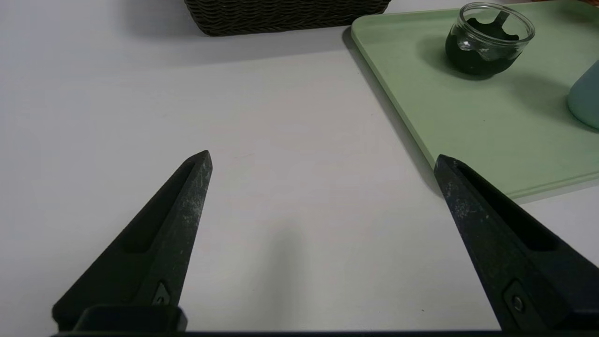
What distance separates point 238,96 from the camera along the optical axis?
29.9 cm

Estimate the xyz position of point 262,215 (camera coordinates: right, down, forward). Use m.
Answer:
(-0.027, 0.034, 0.228)

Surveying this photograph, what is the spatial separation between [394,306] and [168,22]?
388 mm

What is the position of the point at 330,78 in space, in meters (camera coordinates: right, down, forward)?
(0.034, -0.099, 0.323)

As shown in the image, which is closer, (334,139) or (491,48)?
(334,139)

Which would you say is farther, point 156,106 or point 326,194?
point 156,106

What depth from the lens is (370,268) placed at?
0.209 meters

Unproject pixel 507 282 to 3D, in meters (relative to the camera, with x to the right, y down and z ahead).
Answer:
(0.055, 0.030, 0.079)

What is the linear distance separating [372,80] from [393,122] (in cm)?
6.3

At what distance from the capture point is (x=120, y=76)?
30.5cm

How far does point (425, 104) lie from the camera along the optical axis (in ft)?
1.000

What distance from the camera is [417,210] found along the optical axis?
9.36 inches

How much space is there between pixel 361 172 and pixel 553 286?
192 millimetres

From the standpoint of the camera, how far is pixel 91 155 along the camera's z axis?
9.80 inches

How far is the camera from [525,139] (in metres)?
0.286

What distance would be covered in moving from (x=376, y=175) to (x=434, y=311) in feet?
0.355

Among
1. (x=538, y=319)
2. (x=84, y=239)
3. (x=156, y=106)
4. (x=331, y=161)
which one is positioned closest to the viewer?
(x=538, y=319)

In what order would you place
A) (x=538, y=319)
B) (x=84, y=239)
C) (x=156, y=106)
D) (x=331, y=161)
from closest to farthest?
(x=538, y=319)
(x=84, y=239)
(x=331, y=161)
(x=156, y=106)

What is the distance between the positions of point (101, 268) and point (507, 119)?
1.156 ft

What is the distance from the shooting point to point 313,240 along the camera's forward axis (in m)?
0.219

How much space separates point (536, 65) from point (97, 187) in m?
0.478

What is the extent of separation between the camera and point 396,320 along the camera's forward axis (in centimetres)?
19.1
